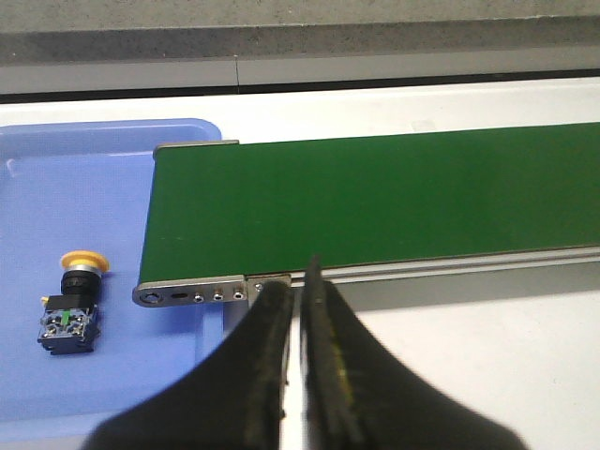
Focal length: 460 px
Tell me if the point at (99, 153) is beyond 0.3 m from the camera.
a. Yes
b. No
a
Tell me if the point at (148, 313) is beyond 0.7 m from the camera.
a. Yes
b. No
b
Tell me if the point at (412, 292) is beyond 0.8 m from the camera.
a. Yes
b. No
b
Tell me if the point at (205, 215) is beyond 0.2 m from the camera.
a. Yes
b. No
a
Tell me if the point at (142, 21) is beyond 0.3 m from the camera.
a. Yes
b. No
a
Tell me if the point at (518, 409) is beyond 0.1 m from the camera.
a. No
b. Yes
b
